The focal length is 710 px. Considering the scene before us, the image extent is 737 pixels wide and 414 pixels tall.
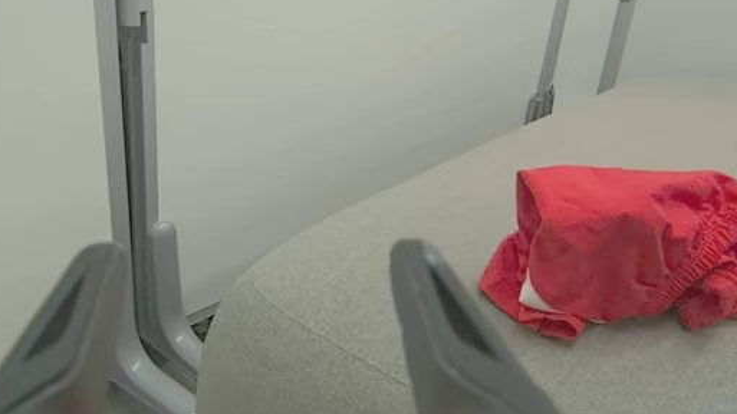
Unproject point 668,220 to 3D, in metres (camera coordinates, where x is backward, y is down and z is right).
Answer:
(-0.478, 0.009, 0.192)

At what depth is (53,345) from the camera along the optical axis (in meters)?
0.079

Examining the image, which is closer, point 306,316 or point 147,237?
point 306,316

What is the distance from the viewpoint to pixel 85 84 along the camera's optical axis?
696 mm

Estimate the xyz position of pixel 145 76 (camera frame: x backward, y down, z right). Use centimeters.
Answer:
(-75.6, -14.5, -24.6)

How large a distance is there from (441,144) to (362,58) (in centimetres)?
35.3

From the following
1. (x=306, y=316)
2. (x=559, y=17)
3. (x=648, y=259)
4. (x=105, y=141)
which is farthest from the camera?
(x=559, y=17)

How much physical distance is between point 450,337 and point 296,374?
46.4 centimetres

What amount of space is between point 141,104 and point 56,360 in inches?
28.93

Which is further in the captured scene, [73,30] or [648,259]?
[73,30]

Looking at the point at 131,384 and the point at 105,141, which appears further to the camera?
the point at 131,384

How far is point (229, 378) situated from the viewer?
0.583 m

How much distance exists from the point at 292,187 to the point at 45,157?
424mm

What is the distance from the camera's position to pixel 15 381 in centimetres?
7.4

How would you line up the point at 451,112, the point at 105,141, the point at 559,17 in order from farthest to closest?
the point at 559,17
the point at 451,112
the point at 105,141

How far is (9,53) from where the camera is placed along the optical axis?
2.020 feet

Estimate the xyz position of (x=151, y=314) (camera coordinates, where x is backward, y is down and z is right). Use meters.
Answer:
(-0.887, 0.140, -0.281)

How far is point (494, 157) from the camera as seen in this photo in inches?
32.61

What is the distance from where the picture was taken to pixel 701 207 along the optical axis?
1.682ft

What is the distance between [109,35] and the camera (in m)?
0.704

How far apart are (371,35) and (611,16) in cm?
70.2

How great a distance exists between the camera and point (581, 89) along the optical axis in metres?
1.658

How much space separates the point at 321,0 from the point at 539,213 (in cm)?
56.4
